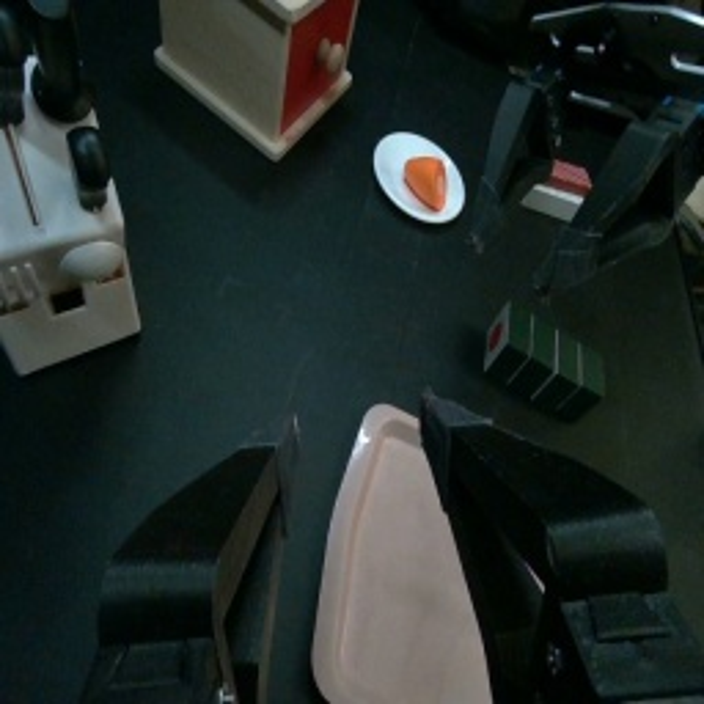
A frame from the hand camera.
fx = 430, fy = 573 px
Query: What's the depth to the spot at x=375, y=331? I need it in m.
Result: 0.351 metres
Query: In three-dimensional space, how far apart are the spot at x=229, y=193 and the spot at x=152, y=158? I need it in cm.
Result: 6.7 centimetres
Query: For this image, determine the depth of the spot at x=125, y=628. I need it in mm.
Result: 69 millimetres
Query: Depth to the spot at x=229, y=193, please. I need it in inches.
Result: 14.4 inches
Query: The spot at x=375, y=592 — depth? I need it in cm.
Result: 27.2 centimetres
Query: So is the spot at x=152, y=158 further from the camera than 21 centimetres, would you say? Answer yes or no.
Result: yes
